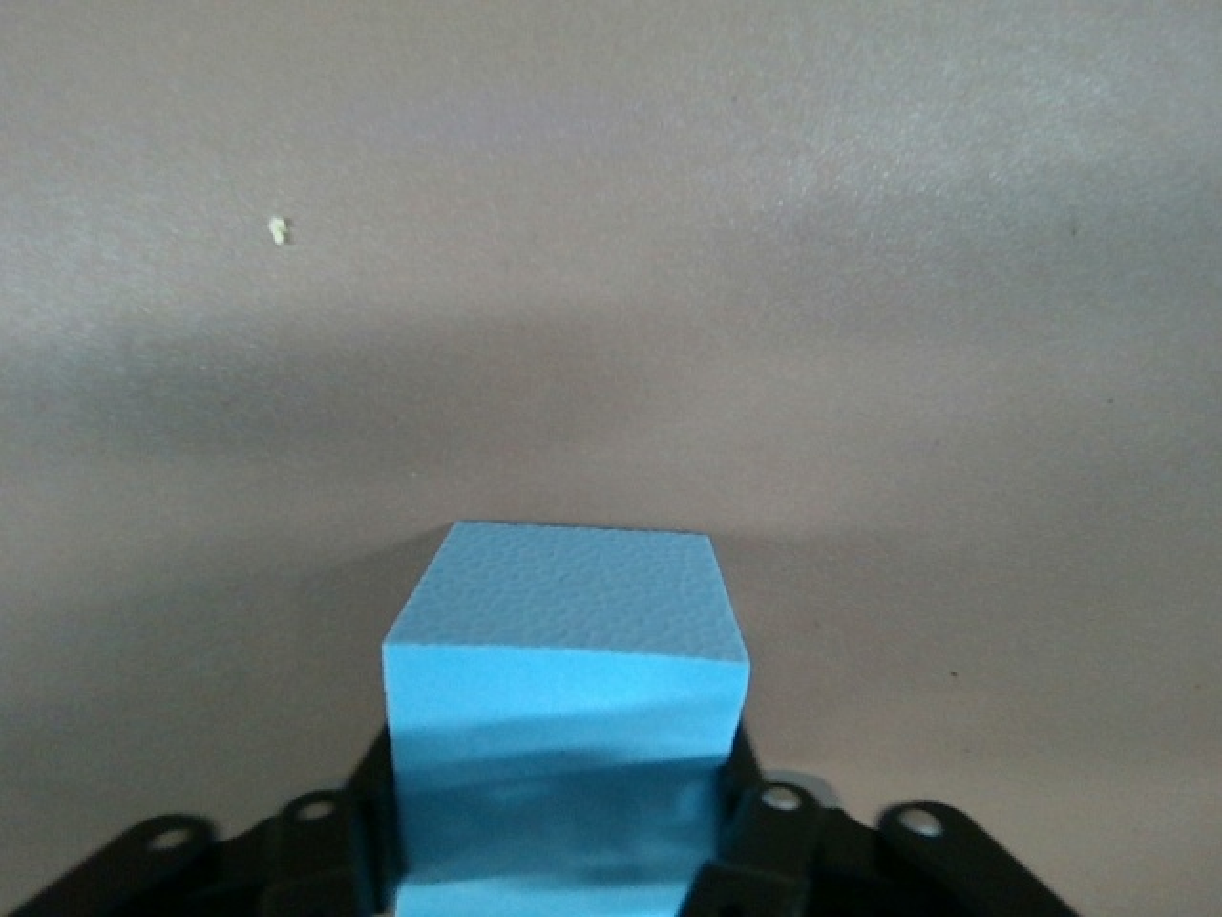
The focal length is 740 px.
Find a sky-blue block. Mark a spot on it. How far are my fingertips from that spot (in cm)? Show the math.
Where the fingertips would meet: pixel (567, 730), depth ≈ 16.4 cm
Sky-blue block: pixel (566, 660), depth ≈ 12.1 cm
Forward = object depth - fingertip depth = 12.1 - 16.4 = -4.3 cm
Right of the fingertips ≈ 0.3 cm
Down from the fingertips ≈ -2.7 cm
Straight-line distance = √(forward² + right² + down²) = √((-4.3)² + 0.3² + (-2.7)²) = 5.1 cm
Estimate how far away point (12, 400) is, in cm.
16.7
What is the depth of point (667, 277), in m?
0.162
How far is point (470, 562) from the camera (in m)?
0.151
